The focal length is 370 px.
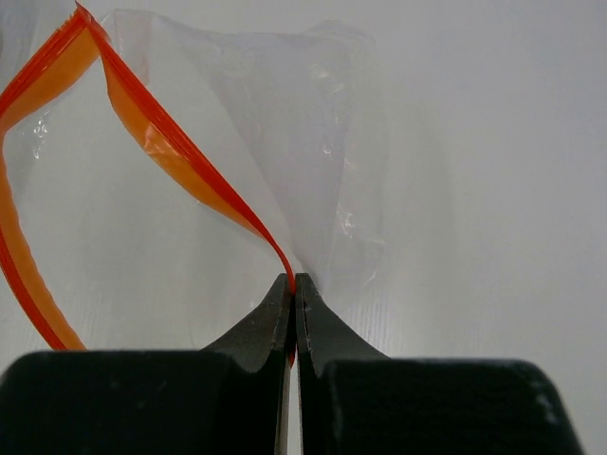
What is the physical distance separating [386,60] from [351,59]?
4.2cm

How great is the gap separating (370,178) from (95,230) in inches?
11.19

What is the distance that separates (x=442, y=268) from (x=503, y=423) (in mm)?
373

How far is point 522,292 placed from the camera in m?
0.38

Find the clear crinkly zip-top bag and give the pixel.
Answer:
(318, 142)

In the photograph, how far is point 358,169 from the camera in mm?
394

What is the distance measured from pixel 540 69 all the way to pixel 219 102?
14.97 inches

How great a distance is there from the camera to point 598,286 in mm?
389

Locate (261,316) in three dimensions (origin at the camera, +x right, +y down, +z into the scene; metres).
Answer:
(-0.011, 0.023, 0.099)

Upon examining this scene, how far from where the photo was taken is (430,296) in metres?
0.38

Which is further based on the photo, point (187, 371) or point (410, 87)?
point (410, 87)

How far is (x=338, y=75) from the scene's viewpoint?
0.41 meters

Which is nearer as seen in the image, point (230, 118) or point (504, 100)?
point (230, 118)

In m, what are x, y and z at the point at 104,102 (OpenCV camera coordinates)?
(-0.213, -0.137, 0.394)

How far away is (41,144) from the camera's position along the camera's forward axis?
14.98 inches

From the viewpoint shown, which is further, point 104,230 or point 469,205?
point 469,205

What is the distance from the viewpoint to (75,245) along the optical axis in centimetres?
36.2

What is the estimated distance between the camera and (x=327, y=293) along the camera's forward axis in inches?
14.53
